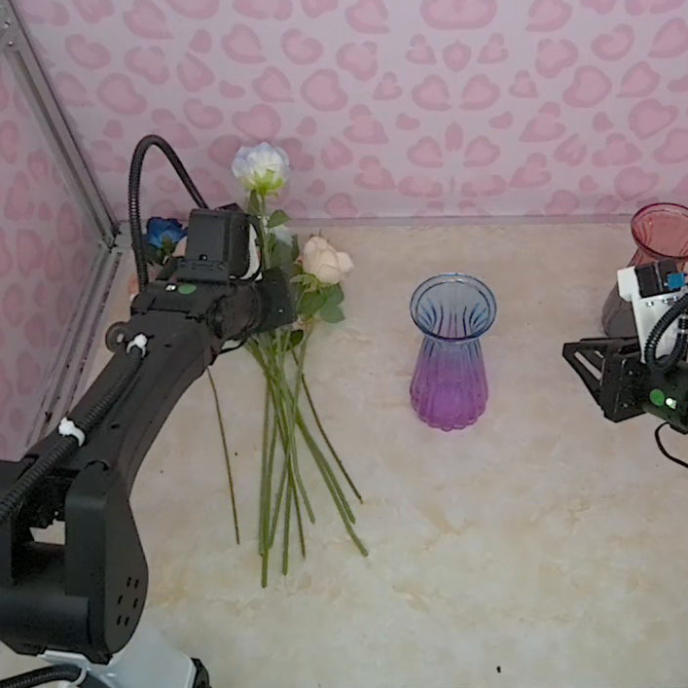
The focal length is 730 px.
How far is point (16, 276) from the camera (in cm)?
102.9
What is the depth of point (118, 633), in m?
0.475
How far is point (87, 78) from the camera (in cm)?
105.3
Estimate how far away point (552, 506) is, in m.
0.918
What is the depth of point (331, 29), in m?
1.006
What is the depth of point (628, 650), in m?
0.813
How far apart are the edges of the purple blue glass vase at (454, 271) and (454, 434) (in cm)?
23.9
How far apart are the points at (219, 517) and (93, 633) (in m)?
0.463
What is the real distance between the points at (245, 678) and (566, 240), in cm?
78.4
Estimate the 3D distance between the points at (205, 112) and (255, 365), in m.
0.390
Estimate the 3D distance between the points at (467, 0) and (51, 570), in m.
0.819
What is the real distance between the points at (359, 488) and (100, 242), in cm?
66.9
